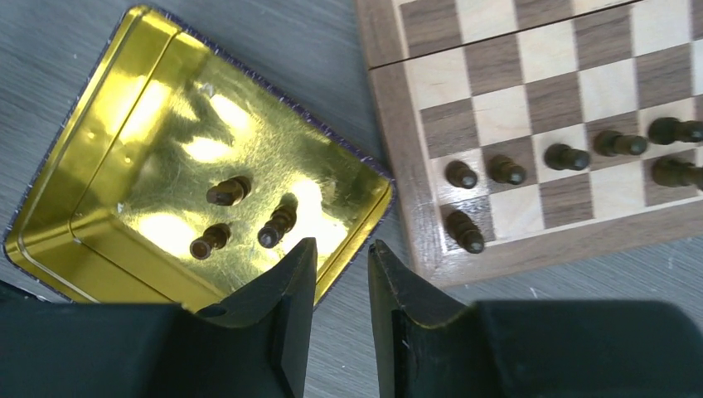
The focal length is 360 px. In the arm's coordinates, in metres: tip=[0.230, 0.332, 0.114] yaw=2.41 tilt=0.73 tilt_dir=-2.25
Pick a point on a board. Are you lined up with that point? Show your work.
Board: at (521, 91)
Spot straight below the gripper: (347, 209)
Offset right in the picture ≈ 0.100 m
Offset up in the picture ≈ 0.073 m
Picture right, in the arm's axes = (cos(yaw), sin(yaw)) = (cos(2.41), sin(2.41)) = (-0.744, 0.668)
Picture up, in the arm's axes = (-sin(yaw), cos(yaw)) = (-0.668, -0.744)
Move = offset right × picture right + offset up × picture up = 0.100 × (-0.744, 0.668) + 0.073 × (-0.668, -0.744) = (-0.123, 0.012) m
Target = tip + move = (0.230, 0.332) + (-0.123, 0.012) = (0.107, 0.344) m
Length of the move = √((-0.123)² + 0.012²) = 0.124 m
Lined up (within 0.02 m)? 0.124 ≥ 0.02, so no
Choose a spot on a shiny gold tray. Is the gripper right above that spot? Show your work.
Shiny gold tray: at (179, 123)
Spot straight below the gripper: (347, 209)
Offset right in the picture ≈ -0.110 m
Offset up in the picture ≈ 0.057 m
Picture right, in the arm's axes = (cos(yaw), sin(yaw)) = (cos(2.41), sin(2.41)) = (-0.744, 0.668)
Picture up, in the arm's axes = (-sin(yaw), cos(yaw)) = (-0.668, -0.744)
Move = offset right × picture right + offset up × picture up = -0.110 × (-0.744, 0.668) + 0.057 × (-0.668, -0.744) = (0.044, -0.116) m
Target = tip + move = (0.230, 0.332) + (0.044, -0.116) = (0.274, 0.216) m
Length of the move = √(0.044² + (-0.116)²) = 0.124 m
Lined up (within 0.02 m)? 0.124 ≥ 0.02, so no
